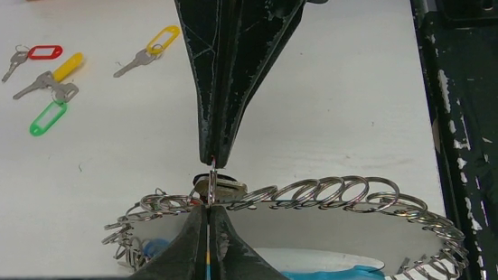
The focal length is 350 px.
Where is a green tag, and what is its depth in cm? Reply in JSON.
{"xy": [55, 109], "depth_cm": 37.9}
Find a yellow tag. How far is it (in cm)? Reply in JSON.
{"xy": [165, 37], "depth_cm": 40.4}
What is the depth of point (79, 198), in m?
0.316
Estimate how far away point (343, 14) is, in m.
0.365
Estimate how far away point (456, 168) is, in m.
0.258
